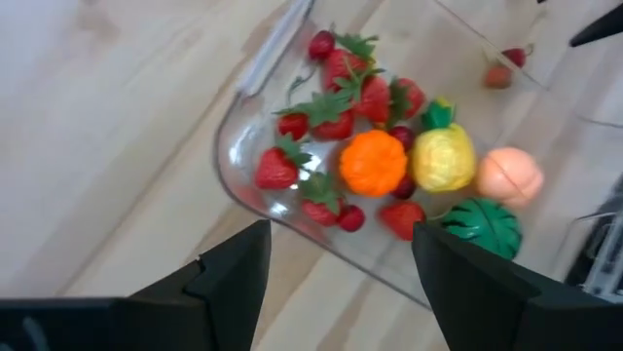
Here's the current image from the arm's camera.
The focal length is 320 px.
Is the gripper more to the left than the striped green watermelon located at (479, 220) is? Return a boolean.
True
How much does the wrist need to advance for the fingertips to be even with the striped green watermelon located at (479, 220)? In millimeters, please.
That'd be 115 millimeters.
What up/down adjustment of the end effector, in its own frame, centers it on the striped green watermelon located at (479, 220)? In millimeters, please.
You'd move 55 millimeters down.
